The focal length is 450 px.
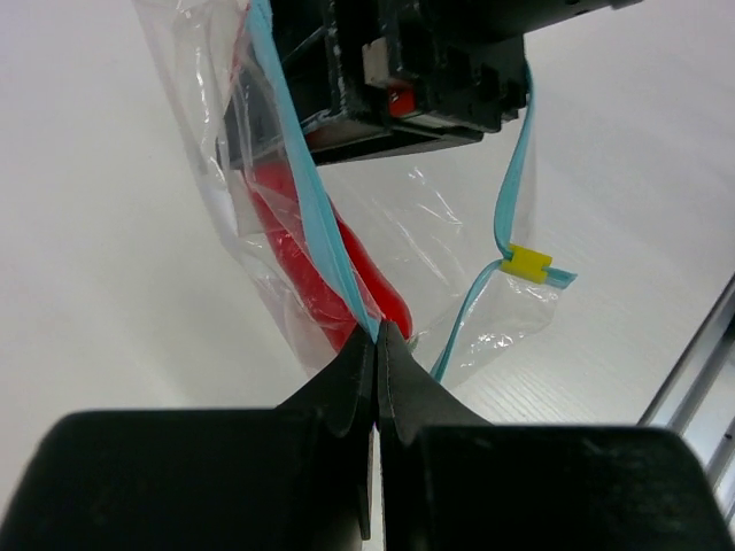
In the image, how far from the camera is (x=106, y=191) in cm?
30.6

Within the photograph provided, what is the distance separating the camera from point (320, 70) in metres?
0.128

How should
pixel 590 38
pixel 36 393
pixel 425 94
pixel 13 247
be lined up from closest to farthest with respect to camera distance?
pixel 425 94
pixel 36 393
pixel 13 247
pixel 590 38

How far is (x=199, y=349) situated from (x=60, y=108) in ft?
0.718

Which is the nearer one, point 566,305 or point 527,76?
point 527,76

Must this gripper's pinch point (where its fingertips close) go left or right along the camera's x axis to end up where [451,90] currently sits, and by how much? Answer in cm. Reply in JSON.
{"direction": "right", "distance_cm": 2.0}

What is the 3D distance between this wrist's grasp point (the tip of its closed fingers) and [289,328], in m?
0.141

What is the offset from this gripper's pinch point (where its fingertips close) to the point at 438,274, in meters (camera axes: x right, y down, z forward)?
(0.042, -0.020, 0.152)

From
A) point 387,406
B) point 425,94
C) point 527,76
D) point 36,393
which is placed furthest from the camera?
point 36,393

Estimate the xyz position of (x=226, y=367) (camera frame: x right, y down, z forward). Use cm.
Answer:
(-8.8, 5.5, 26.9)

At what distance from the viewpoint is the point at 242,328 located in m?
0.278

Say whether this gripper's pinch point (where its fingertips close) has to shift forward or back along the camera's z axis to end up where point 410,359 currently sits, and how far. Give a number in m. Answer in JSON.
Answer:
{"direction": "back", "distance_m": 0.041}

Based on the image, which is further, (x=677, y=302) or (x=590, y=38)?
(x=590, y=38)

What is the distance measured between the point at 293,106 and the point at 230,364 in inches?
7.14

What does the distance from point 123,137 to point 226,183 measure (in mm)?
88

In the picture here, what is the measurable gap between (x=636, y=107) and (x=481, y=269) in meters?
0.208

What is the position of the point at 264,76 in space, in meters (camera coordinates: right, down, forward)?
(-0.035, -0.065, 0.144)

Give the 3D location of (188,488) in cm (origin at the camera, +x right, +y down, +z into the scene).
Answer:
(-1.3, 1.5, 3.1)

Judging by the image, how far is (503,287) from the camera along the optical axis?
301mm

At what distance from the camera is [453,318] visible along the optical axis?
0.289 meters

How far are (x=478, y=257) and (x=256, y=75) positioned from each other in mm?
202

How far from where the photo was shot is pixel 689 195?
1.112 feet

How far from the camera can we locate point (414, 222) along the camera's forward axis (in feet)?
1.030

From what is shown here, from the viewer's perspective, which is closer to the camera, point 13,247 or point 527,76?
point 527,76

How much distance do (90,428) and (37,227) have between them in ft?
1.087

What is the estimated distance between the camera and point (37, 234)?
29.2 centimetres

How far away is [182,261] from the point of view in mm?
292
